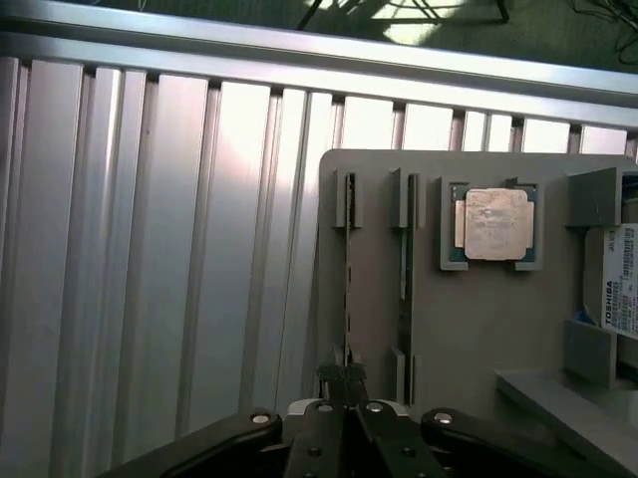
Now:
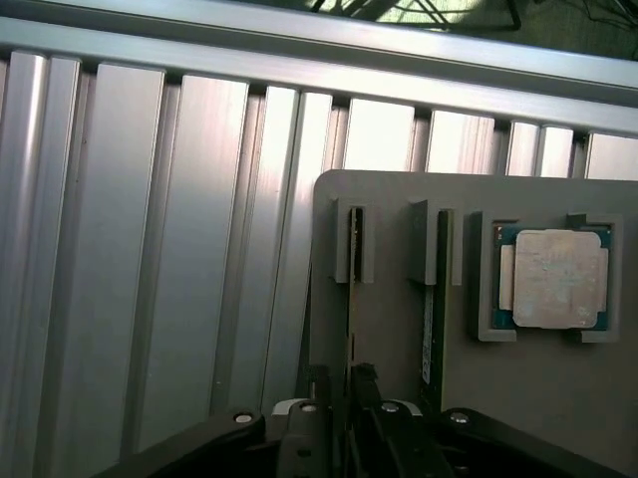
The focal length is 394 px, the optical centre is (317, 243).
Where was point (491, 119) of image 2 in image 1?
[451, 110]
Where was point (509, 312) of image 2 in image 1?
[462, 249]
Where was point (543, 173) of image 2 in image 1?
[490, 148]
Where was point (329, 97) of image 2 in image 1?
[329, 95]
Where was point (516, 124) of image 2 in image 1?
[469, 113]
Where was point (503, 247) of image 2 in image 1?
[457, 202]
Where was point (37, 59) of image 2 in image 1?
[115, 72]
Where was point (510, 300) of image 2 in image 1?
[463, 240]
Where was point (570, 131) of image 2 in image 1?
[510, 117]
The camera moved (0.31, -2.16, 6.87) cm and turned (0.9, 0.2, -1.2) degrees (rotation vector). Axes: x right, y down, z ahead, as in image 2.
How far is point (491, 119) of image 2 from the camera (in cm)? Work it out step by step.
In image 1: (451, 110)
Lens distortion: small
Without the rotation = (451, 110) rotated by (-0.9, -0.2, 1.2) degrees = (451, 120)
Parallax in x = 451 - 491 = -40 px
Pixels from centre = 451 - 317 = 134 px
Depth = (focal length * move right - pixels from centre * move ahead) / parallax = (394 * 0.31 - 134 * 6.87) / (-40) = (122.14 - 920.58) / (-40) = -798.44 / (-40) = 20.0 cm
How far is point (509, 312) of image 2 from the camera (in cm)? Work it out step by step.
In image 1: (462, 249)
Lens distortion: small
Without the rotation = (462, 249) rotated by (-0.9, -0.2, 1.2) degrees = (460, 258)
Parallax in y = 258 - 312 = -54 px
Pixels from centre = 258 - 243 = 15 px
Depth = (focal length * move down - pixels from centre * move ahead) / parallax = (394 * (-2.16) - 15 * 6.87) / (-54) = (-851.04 - 103.05) / (-54) = -954.09 / (-54) = 17.7 cm
